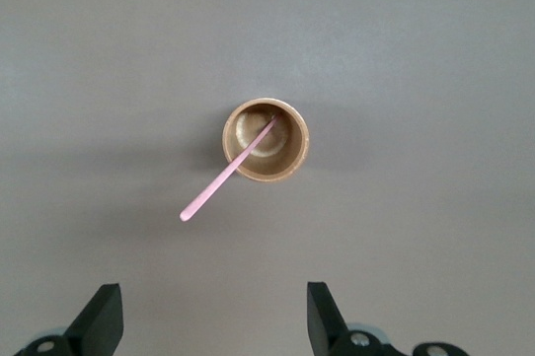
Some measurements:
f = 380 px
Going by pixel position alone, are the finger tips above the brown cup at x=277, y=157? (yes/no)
No.

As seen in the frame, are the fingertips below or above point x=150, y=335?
Above.

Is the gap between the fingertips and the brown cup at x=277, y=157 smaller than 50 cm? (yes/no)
Yes.

